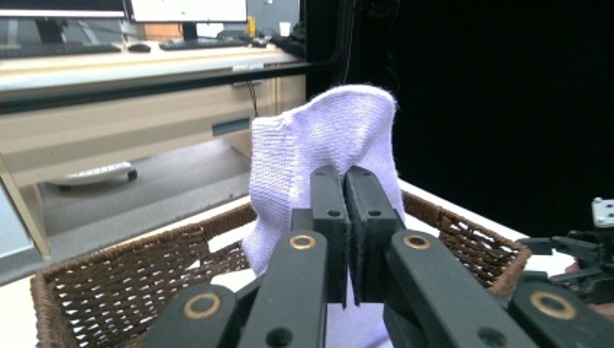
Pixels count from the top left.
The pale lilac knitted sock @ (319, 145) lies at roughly 4.5 in from the camera.
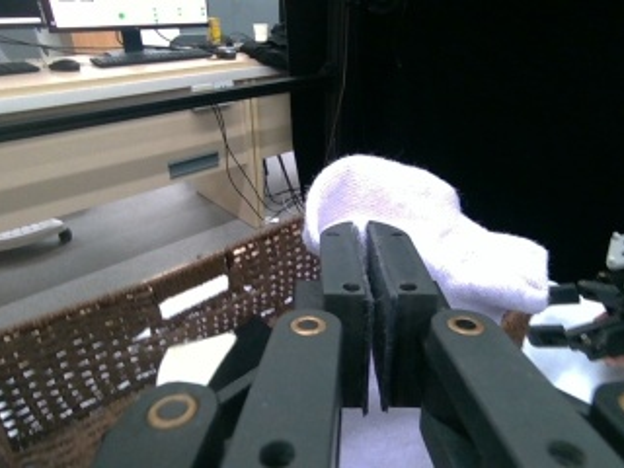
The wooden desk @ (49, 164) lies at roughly 54.2 in from the camera.
